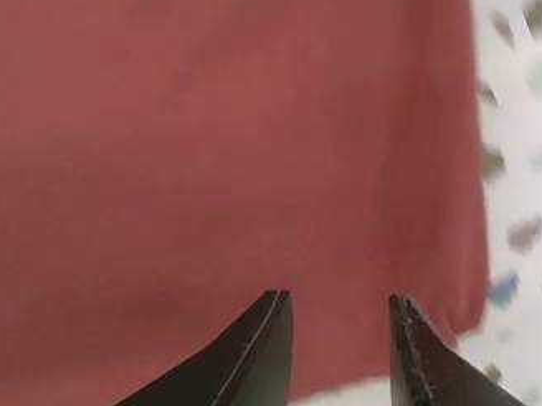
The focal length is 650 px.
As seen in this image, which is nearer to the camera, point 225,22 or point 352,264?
point 225,22

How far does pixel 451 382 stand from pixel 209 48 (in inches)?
5.79

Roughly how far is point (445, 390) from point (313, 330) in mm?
150

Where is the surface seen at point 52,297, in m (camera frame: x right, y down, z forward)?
(-0.066, 0.029, 0.208)

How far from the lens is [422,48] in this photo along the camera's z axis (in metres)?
0.231

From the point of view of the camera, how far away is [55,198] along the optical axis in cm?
20.5

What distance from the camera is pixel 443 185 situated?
0.241 m

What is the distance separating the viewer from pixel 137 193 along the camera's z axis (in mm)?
210

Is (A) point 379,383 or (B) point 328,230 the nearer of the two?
(B) point 328,230

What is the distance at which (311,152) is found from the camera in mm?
224

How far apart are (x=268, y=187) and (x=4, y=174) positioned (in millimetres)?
79

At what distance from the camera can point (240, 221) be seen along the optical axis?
219 millimetres

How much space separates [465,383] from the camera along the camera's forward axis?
0.290 feet

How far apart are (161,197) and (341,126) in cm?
6.6

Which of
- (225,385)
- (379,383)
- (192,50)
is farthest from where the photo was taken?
(379,383)

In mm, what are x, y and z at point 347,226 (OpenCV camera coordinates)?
(28, 9, 232)

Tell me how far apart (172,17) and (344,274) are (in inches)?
4.13

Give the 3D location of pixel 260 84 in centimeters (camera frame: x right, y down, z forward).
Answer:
(-0.3, -3.9, 21.4)

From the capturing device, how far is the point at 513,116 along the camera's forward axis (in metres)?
0.260

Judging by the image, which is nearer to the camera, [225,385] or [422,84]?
[225,385]

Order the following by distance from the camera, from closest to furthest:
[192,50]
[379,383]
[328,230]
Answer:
[192,50] → [328,230] → [379,383]

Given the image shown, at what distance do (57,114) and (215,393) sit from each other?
0.443 ft

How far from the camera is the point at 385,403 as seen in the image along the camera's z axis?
259mm
